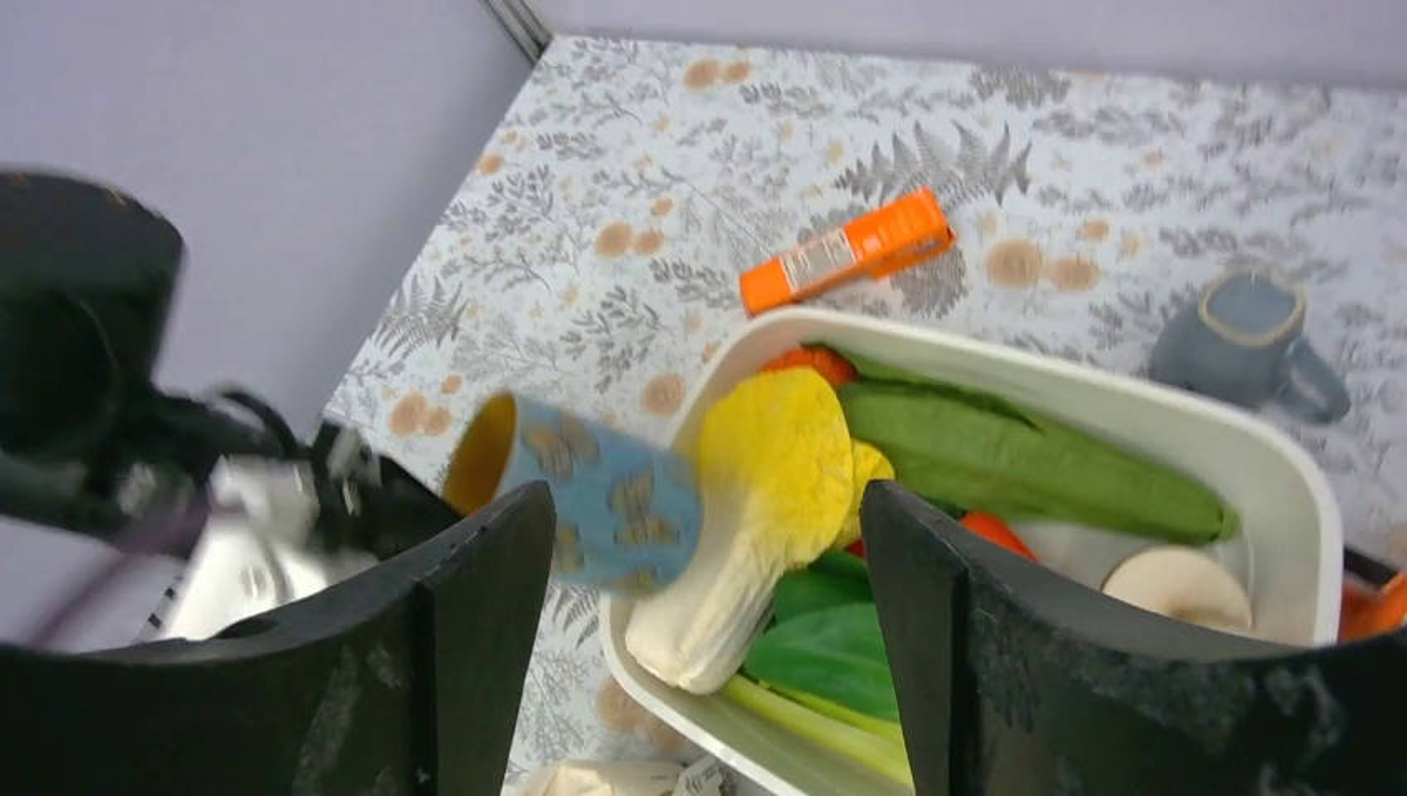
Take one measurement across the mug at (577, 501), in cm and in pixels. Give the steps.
Real size ≈ 13.0 cm
Endpoints: (453, 454), (696, 547)
Size in the image = √((696 - 453)² + (547 - 454)²) = 260 px
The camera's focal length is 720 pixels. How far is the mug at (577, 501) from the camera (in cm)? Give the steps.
Depth = focal length · real size / size in the image = 720 · 13.0 / 260 = 36.0 cm
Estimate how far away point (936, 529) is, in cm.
10.9
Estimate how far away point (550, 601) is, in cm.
56.4
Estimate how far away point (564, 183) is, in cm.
74.4
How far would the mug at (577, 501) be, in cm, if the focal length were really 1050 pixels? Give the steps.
Depth = focal length · real size / size in the image = 1050 · 13.0 / 260 = 52.5 cm
